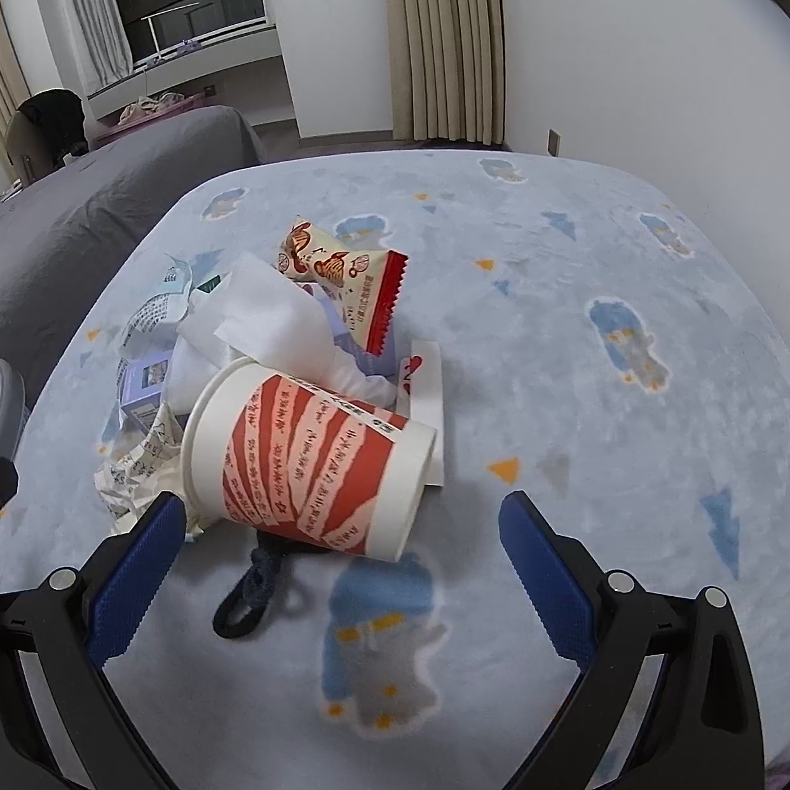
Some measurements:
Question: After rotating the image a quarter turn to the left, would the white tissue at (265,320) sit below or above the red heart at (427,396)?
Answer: Below

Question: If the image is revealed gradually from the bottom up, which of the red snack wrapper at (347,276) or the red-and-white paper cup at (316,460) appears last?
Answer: The red snack wrapper

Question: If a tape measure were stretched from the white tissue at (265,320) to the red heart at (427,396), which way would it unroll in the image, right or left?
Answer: Right

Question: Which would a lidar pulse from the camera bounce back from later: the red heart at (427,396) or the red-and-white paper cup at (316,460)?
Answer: The red heart

